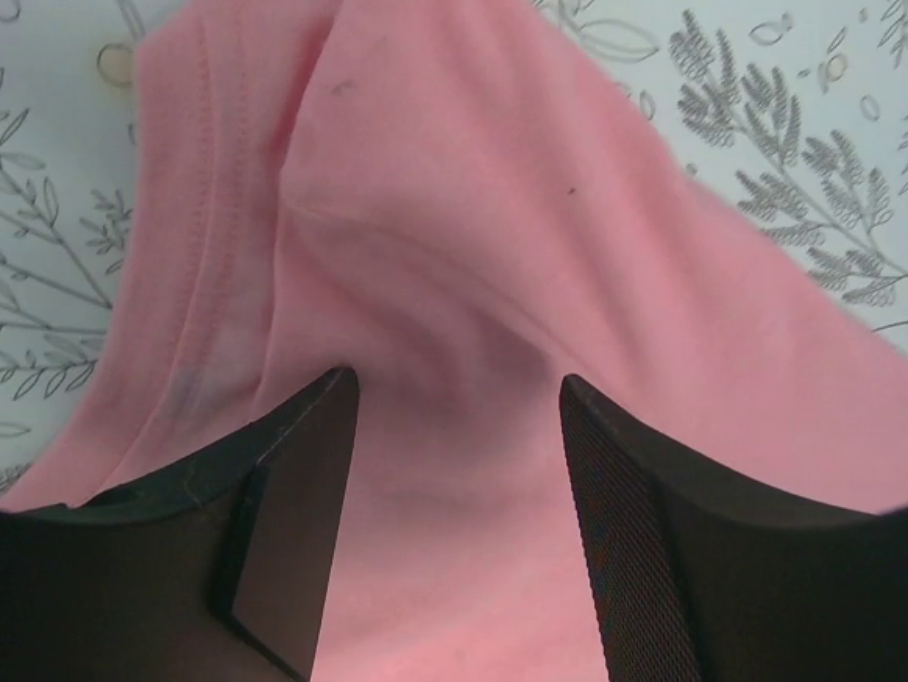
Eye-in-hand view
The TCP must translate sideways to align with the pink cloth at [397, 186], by 1.3cm to the left.
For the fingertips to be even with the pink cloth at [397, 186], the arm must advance 2.9cm.
